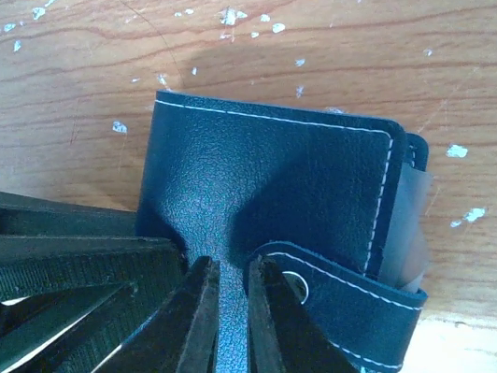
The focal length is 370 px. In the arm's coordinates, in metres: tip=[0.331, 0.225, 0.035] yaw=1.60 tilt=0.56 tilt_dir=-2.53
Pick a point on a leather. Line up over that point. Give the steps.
Leather: at (242, 177)
Spot straight below the gripper: (246, 262)
Offset right in the picture ≈ 0.000 m
Offset up in the picture ≈ 0.024 m
Picture right, in the arm's axes = (cos(yaw), sin(yaw)) = (cos(1.60), sin(1.60)) = (-0.029, 1.000)
Picture up, in the arm's axes = (-sin(yaw), cos(yaw)) = (-1.000, -0.029)
Move = offset right × picture right + offset up × picture up = 0.000 × (-0.029, 1.000) + 0.024 × (-1.000, -0.029) = (-0.024, -0.001) m
Target = tip + move = (0.331, 0.225) + (-0.024, -0.001) = (0.307, 0.224) m
Length of the move = √((-0.024)² + (-0.001)²) = 0.024 m
Lined up to begin with (within 0.02 m)? 0.024 ≥ 0.02, so no
